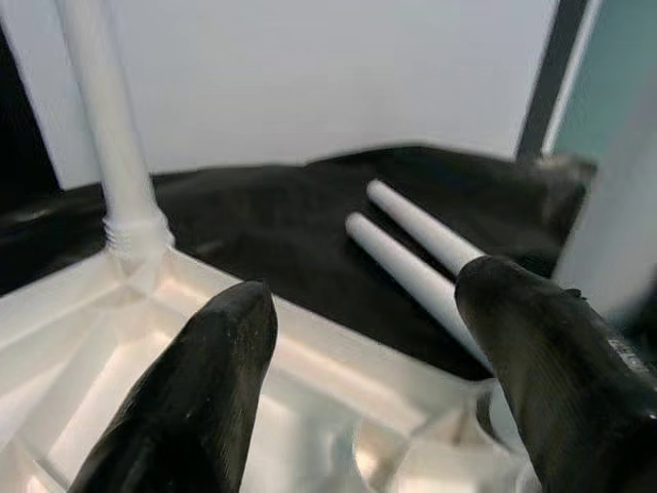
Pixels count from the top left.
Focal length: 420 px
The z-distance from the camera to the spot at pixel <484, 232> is 44.3 centimeters.
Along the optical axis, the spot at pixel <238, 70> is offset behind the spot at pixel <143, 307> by 20.9 centimeters.
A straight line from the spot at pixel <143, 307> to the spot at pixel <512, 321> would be 24.3 centimeters long.
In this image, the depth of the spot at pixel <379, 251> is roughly 35.8 centimeters.
